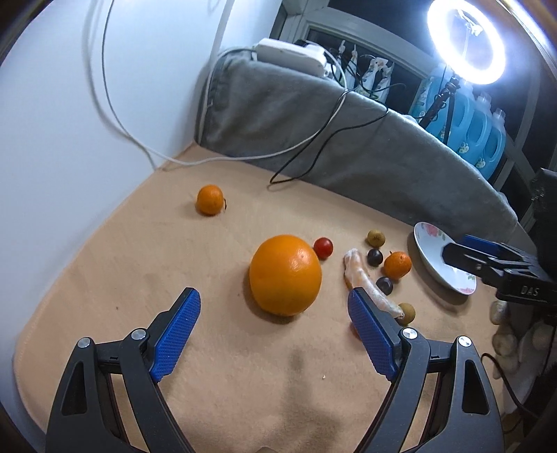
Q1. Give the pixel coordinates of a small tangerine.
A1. (210, 199)

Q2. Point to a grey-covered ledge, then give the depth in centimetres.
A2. (348, 146), 34 cm

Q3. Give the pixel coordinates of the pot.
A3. Can't see any pot.

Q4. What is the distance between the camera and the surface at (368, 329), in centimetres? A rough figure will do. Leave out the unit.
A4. 9

